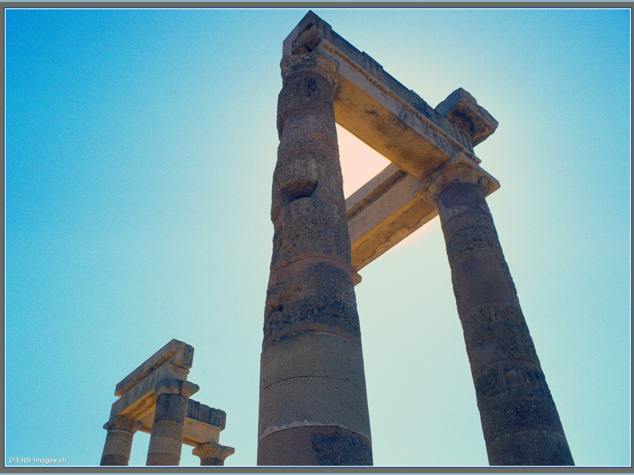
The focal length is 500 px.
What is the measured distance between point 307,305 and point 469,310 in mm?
4257

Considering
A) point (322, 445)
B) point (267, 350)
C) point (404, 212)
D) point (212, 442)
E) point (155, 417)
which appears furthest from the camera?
point (212, 442)

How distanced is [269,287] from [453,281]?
4.45 metres

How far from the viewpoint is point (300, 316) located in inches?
188

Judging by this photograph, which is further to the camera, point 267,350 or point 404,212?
point 404,212

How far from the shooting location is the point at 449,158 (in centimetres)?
1010

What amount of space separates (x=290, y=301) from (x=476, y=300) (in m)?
4.27

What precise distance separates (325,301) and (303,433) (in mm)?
1302

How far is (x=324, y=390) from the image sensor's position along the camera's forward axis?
166 inches

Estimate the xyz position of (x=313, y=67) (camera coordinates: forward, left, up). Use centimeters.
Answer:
(798, 6, 271)

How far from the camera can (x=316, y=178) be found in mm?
6031

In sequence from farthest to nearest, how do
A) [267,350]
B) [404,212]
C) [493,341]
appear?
1. [404,212]
2. [493,341]
3. [267,350]

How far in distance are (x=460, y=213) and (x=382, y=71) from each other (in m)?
3.35

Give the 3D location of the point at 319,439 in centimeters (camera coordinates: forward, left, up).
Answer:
(389, -2, -158)

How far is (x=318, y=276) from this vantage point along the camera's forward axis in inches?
198

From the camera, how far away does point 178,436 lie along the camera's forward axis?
13.0m

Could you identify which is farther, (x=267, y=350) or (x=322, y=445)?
(x=267, y=350)

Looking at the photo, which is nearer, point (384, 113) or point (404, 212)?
point (384, 113)

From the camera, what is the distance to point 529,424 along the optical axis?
663 cm

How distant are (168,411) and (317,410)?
10.4 m

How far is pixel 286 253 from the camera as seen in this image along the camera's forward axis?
17.9 ft

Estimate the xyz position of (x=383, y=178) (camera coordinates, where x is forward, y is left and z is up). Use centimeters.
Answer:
(1184, -158, 140)

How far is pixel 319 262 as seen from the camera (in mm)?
5156
